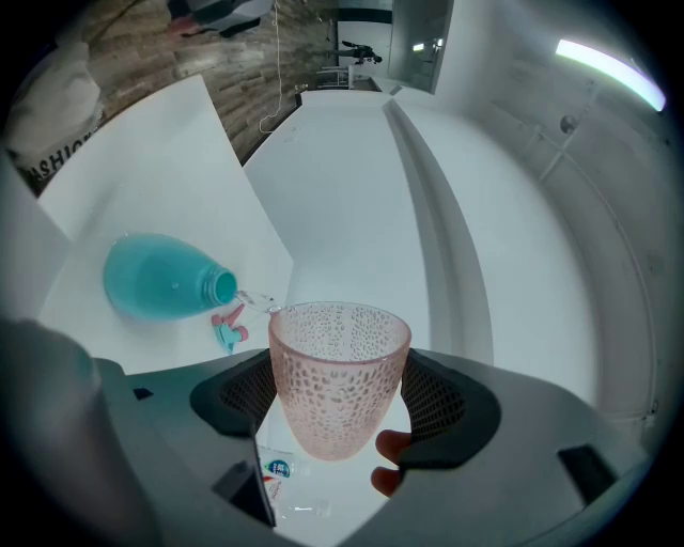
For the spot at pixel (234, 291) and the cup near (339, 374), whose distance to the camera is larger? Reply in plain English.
For the spot at pixel (234, 291) versus the cup near (339, 374), the deeper object is the spot at pixel (234, 291).
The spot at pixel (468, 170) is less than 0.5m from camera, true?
No.
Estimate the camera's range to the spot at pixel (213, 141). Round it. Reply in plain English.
The camera is separated from the spot at pixel (213, 141) by 17cm.
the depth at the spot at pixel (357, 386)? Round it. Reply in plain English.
From where the picture was taken, the spot at pixel (357, 386) is about 5cm away.
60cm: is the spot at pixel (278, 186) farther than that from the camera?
Yes.
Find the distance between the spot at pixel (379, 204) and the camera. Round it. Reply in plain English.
The distance between the lens and the spot at pixel (379, 204) is 85cm.
